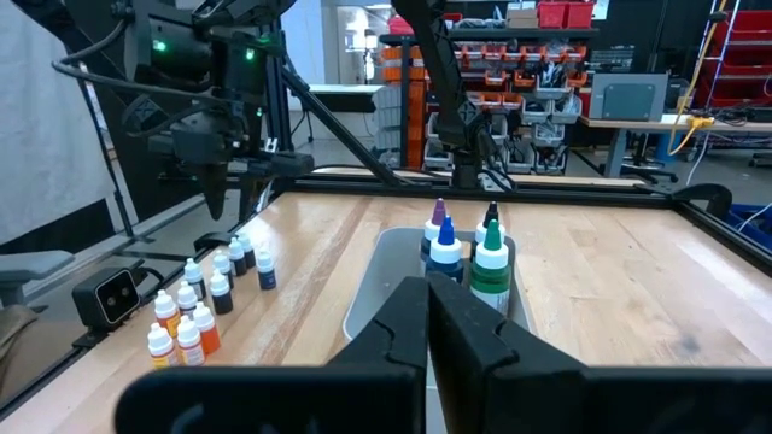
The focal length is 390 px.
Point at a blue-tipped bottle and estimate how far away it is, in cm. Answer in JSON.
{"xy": [446, 263], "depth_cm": 34.4}
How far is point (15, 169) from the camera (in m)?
1.774
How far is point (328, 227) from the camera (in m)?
0.627
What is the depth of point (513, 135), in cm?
226.3
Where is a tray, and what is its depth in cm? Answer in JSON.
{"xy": [395, 259], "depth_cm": 42.6}
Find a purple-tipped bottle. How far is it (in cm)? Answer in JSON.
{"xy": [432, 224], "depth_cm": 38.1}
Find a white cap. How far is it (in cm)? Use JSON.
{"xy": [194, 276], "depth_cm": 42.8}
